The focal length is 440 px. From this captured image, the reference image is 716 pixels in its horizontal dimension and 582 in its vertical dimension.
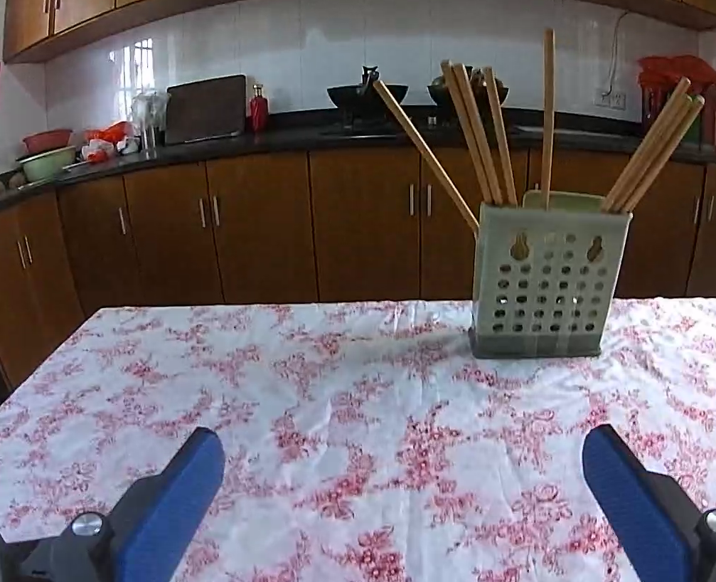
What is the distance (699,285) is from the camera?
57.99 inches

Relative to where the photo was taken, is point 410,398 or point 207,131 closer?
point 410,398

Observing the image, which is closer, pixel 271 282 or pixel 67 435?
pixel 67 435

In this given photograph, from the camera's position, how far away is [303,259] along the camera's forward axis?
1569mm

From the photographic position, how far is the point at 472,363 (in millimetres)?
379

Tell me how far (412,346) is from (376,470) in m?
0.162

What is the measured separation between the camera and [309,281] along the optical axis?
63.02 inches

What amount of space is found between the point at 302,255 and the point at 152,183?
0.650 meters

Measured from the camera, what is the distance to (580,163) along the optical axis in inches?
53.30

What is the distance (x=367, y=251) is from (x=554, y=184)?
70.5 cm

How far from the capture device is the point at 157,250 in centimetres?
159.1

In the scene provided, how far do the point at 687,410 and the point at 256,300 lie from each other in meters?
1.522

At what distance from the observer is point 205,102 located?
183.8 cm

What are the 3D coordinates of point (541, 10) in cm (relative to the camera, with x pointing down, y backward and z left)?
(-133.5, -160.8, -81.3)

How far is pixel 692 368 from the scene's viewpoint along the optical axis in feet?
1.086

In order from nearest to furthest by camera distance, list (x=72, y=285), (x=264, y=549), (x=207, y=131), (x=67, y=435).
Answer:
(x=264, y=549)
(x=67, y=435)
(x=72, y=285)
(x=207, y=131)

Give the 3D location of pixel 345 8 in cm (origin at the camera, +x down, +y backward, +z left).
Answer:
(-128.3, -169.5, 8.8)

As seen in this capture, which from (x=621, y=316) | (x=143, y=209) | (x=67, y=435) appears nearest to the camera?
(x=67, y=435)

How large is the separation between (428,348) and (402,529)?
0.204 m

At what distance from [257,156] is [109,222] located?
2.303ft

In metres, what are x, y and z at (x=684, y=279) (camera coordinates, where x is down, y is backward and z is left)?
(-0.067, -1.467, -1.364)

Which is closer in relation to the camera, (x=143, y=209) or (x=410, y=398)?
(x=410, y=398)

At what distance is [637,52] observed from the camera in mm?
1610
